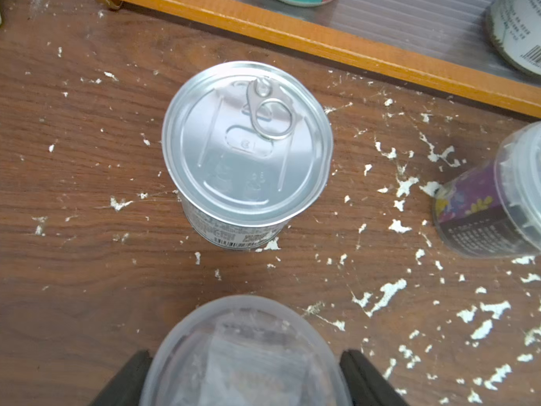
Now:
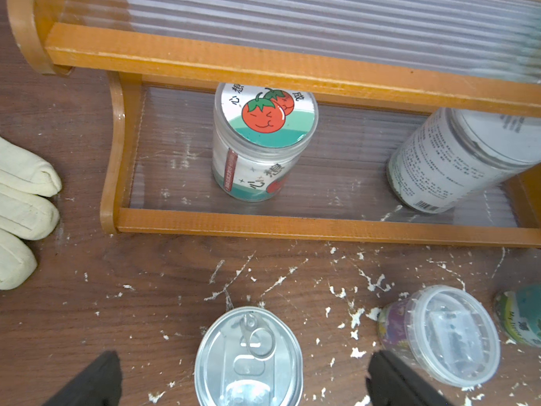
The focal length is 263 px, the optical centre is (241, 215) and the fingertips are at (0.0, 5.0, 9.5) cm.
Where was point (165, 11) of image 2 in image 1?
out of view
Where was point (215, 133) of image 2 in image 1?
out of view
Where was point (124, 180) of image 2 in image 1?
out of view
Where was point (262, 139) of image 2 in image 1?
out of view
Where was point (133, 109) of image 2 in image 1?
out of view
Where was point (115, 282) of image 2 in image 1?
[95, 66]
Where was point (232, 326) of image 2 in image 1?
[234, 86]
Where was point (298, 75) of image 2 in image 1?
out of view
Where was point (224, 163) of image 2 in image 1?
out of view
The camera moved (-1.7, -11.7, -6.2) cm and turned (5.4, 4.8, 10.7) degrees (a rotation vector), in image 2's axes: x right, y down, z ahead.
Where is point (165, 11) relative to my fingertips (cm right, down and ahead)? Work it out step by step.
Match in image 1: out of view, so can't triangulate
Estimated depth ≈ 15.4 cm
Right of the camera ≈ -4.4 cm
Down from the camera ≈ -11.2 cm
Offset = (right, down, depth) - fingertips = (-4.4, -11.2, 15.4) - (0.0, 5.0, 9.5) = (-4.4, -16.2, 5.9) cm
If I closed now, would that point be between the fingertips? no
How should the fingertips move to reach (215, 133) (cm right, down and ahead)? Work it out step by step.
Match in image 1: out of view, so can't triangulate
Estimated depth ≈ 21.6 cm
Right of the camera ≈ -2.1 cm
Down from the camera ≈ -6.3 cm
Offset = (right, down, depth) - fingertips = (-2.1, -6.3, 21.6) - (0.0, 5.0, 9.5) = (-2.1, -11.3, 12.1) cm
If I closed now, would that point be between the fingertips? no
